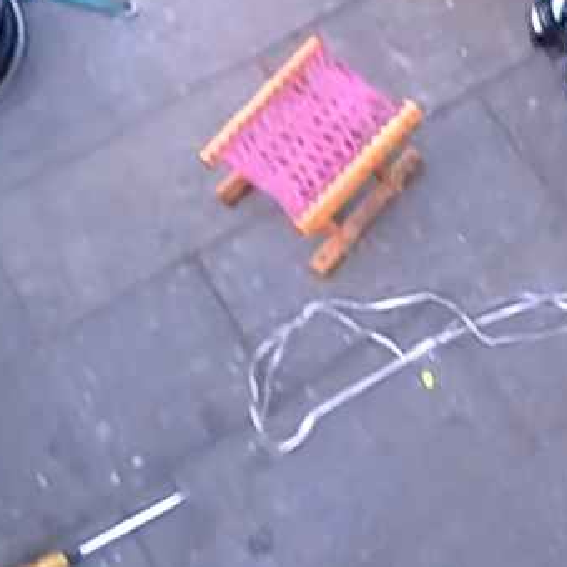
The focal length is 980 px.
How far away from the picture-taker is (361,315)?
67.61 inches

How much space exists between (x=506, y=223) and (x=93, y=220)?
0.75 m

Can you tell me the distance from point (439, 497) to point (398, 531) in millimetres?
85

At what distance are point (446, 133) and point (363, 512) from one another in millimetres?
711

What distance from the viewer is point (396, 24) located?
6.385 ft

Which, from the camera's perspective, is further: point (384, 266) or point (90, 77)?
point (90, 77)

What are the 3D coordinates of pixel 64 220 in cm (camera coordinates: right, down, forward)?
(-39.4, -11.8, 183.5)

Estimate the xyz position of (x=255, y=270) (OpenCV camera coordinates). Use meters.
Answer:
(-0.048, -0.025, 1.781)

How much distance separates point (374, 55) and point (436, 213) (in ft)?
1.22

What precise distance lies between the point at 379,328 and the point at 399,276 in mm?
108

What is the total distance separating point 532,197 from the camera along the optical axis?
1.77m

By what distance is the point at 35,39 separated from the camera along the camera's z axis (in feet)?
6.49

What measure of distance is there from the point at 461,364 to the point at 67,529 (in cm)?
69.6

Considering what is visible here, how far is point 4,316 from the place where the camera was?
1.77 m

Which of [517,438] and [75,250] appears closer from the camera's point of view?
[517,438]

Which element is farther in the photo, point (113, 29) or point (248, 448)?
point (113, 29)

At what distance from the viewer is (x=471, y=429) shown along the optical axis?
64.76 inches

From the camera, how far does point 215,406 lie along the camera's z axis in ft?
5.61

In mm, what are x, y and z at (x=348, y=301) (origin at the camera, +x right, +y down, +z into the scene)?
(115, 31, 1728)

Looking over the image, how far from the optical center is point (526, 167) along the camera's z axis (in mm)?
1790

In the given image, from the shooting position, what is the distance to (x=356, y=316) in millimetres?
1717
